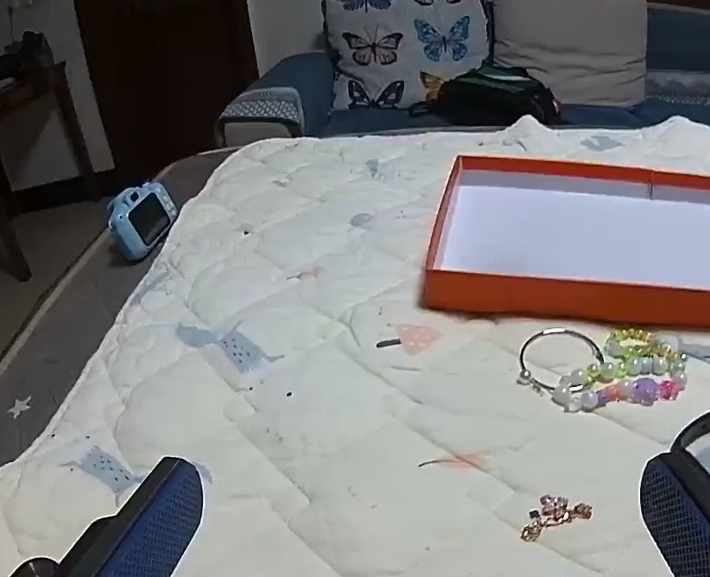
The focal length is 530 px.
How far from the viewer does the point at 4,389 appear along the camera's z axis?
14.06 inches

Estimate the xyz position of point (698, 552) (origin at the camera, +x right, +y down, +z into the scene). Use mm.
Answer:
(58, 46, 70)

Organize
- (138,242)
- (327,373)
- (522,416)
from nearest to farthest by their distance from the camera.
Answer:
(522,416) < (327,373) < (138,242)

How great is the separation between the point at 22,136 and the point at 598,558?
122.43 inches

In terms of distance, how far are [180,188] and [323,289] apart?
32.9 centimetres

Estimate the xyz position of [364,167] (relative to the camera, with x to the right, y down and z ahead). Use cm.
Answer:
(0.8, -12.9, 55.6)

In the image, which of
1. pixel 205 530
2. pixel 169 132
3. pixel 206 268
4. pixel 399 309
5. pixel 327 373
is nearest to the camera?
pixel 205 530

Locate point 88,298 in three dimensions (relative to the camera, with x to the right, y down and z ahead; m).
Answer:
(-0.244, 0.008, 0.441)

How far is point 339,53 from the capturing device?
1.853 metres

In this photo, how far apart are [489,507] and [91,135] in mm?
2772

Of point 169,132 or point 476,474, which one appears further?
point 169,132

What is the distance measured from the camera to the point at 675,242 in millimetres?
370

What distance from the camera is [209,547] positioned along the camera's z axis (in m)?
0.222

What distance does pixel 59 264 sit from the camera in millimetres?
2083

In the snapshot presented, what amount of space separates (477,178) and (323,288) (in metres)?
0.189

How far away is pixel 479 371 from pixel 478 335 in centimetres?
3.2

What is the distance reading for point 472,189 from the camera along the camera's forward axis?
469 mm

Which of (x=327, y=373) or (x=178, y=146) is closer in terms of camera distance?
(x=327, y=373)

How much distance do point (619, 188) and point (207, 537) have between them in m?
0.429

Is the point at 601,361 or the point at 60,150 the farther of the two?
the point at 60,150

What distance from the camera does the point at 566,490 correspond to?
0.718 feet

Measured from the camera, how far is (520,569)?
0.628ft

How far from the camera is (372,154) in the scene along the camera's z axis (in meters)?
0.583
